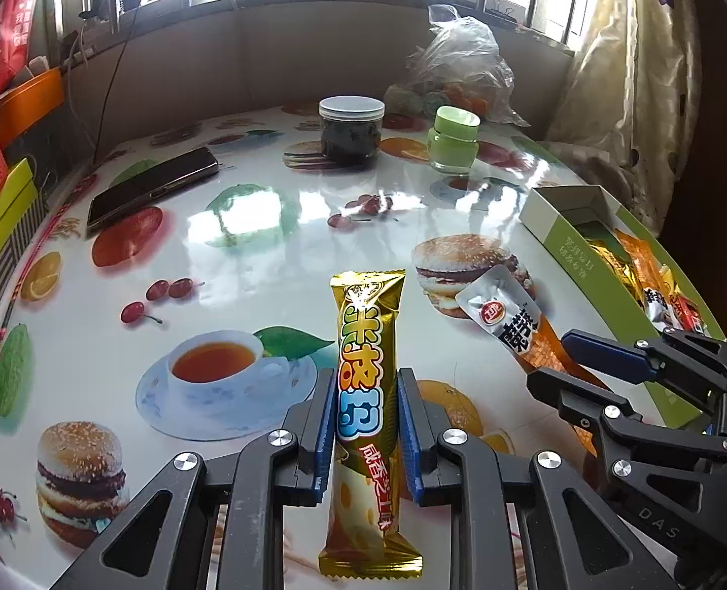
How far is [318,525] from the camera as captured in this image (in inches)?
4.46

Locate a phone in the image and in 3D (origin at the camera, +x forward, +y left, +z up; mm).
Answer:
(152,184), at (263, 225, 119)

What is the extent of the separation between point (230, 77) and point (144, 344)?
47.8 cm

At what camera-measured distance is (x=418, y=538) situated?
0.11 metres

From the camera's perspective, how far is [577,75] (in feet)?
1.57

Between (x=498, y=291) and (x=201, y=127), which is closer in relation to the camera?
(x=498, y=291)

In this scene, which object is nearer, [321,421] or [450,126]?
[321,421]

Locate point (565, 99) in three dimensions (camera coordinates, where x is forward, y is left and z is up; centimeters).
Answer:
(52.9, -49.4, 48.0)

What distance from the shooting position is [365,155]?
1.040 feet

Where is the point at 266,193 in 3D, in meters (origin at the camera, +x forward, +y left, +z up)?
(0.267, 0.089, 0.093)

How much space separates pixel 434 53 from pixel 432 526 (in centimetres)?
54.0

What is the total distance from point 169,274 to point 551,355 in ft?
0.83

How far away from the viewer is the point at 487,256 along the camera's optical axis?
23.1 cm

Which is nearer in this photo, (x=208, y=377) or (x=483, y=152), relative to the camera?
(x=208, y=377)

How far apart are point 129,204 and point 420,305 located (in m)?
0.30

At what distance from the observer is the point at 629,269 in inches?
8.45

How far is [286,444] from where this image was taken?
7.5cm

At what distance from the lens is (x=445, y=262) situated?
223 mm
